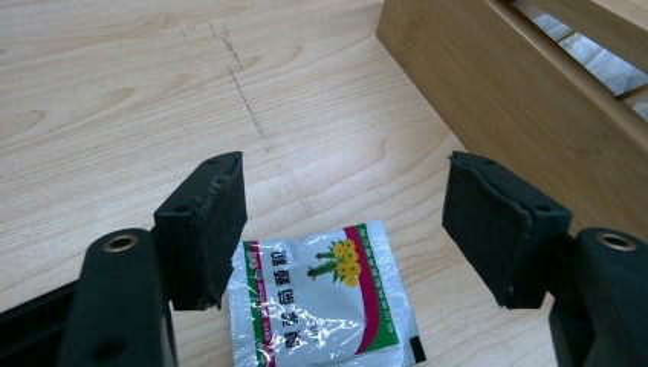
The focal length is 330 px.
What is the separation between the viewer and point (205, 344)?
14.4 cm

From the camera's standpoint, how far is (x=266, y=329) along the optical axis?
0.464 ft

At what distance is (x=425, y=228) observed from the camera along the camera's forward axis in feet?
0.592

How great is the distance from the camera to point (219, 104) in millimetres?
209

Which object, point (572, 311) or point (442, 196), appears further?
point (442, 196)

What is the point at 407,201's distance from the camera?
0.188 m

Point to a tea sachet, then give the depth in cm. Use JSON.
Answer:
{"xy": [321, 298], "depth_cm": 14.9}

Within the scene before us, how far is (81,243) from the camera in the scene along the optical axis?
0.159m

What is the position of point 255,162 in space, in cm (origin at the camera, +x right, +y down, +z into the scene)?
(-3.9, -1.2, 19.0)

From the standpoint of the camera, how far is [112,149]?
0.186m

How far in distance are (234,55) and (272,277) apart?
0.159m

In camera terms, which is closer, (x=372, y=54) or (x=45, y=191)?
(x=45, y=191)

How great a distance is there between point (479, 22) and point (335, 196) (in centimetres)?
11.8

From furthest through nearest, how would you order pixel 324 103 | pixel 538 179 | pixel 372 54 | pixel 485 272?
pixel 372 54, pixel 324 103, pixel 538 179, pixel 485 272

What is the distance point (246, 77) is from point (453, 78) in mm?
132

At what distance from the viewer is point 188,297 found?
0.079 meters

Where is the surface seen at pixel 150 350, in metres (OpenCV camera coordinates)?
(-0.025, 0.024, 0.048)
